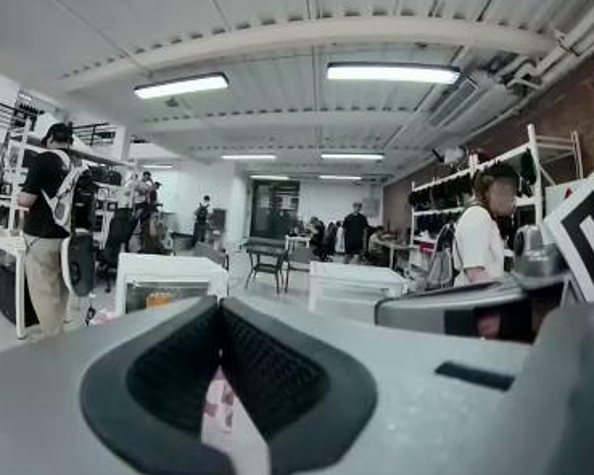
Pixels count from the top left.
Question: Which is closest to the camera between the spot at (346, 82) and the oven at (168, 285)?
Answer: the oven at (168, 285)

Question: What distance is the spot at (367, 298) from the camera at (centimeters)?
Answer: 231 cm

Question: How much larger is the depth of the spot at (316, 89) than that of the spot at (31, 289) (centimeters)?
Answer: 182 cm

